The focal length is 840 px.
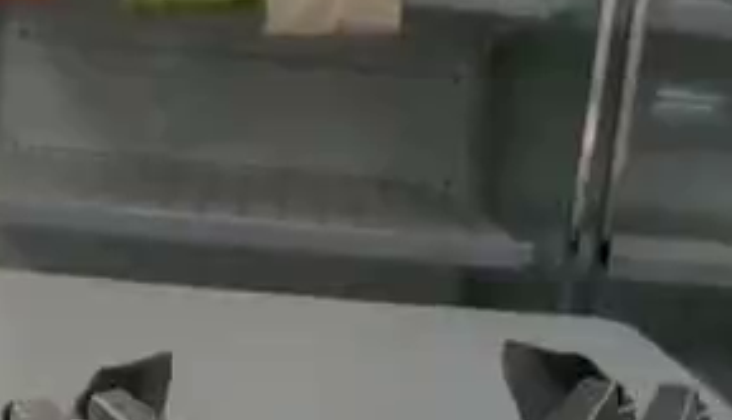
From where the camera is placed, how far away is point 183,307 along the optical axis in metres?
0.599

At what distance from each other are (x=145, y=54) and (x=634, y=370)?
1.134 meters

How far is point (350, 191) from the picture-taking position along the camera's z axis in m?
1.432

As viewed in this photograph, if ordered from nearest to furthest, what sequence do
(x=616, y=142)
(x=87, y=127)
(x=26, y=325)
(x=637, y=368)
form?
(x=26, y=325) → (x=637, y=368) → (x=616, y=142) → (x=87, y=127)

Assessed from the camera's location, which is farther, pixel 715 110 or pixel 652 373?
pixel 715 110

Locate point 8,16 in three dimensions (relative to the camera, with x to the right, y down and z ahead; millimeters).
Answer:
(-633, -342, 1441)

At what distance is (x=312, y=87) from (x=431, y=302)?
0.458 metres

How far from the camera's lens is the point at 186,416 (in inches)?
16.93

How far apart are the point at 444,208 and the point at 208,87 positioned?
478 millimetres

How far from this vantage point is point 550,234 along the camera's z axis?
47.42 inches

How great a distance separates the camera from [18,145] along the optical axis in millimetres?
1479

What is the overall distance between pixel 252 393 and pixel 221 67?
1.106 m

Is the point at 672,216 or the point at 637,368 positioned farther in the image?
the point at 672,216

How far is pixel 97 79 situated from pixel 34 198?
390 millimetres

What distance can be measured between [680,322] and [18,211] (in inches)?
44.94

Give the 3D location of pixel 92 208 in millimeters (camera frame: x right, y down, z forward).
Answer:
(-379, -2, 1141)

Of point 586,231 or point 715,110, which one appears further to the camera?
point 715,110

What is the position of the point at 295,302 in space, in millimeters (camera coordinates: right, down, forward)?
(-56, 71, 645)

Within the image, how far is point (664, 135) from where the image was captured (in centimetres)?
153.5

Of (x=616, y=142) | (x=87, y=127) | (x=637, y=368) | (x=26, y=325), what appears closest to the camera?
(x=26, y=325)

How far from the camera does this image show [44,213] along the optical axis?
1.133 metres

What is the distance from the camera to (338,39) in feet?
4.946

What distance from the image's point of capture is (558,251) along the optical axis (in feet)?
3.815
